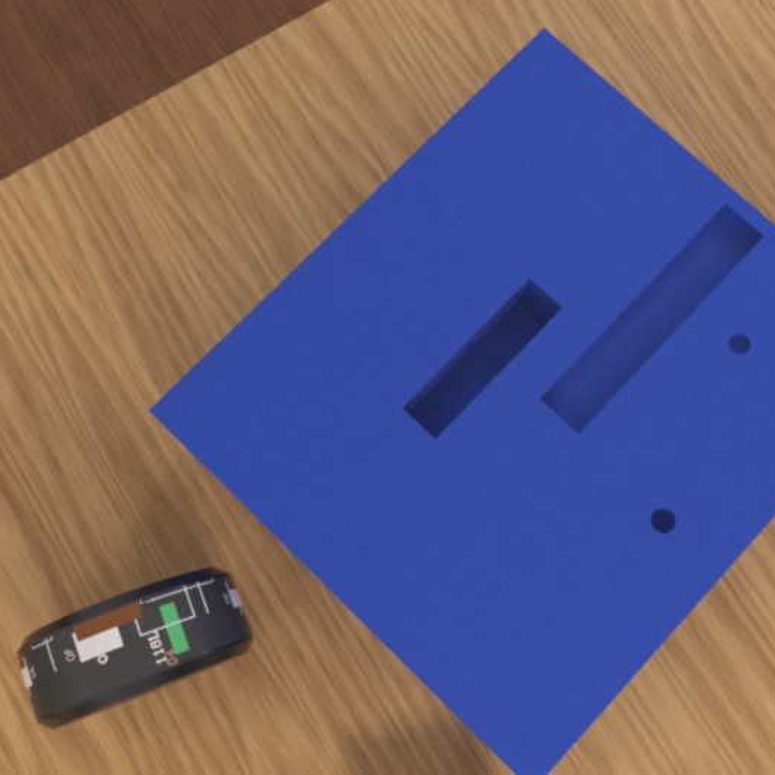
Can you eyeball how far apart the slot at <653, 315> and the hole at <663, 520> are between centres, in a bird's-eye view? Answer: about 7.8 cm
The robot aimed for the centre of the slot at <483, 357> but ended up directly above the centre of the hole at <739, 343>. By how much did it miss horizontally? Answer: about 9.8 cm
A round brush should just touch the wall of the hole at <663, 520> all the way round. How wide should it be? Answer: about 0.9 cm
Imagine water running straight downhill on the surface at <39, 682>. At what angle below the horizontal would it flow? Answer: about 48 degrees
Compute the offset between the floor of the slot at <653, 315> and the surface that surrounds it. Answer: about 0.7 cm
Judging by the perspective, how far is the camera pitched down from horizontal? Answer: about 78 degrees
